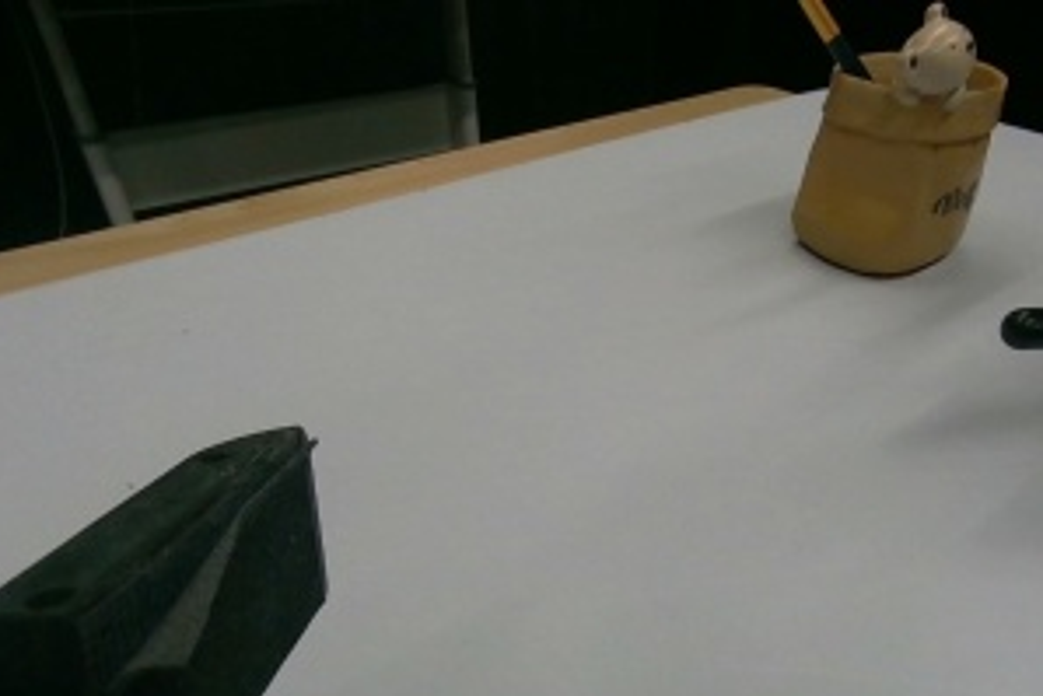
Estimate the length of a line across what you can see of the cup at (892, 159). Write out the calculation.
Actual span ≈ 7.3 cm
Opposite edges: (817, 137), (978, 185)
Span in pixels = √((978 - 817)² + (185 - 137)²) = 168 px
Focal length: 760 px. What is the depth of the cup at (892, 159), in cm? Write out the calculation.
Depth = focal length × actual span / span in pixels = 760 × 7.3 / 168 = 33.0 cm
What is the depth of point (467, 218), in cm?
38.2
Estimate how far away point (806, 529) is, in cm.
21.7
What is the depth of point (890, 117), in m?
0.303
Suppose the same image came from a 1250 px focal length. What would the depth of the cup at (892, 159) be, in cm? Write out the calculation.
Depth = focal length × actual span / span in pixels = 1250 × 7.3 / 168 = 54.3 cm
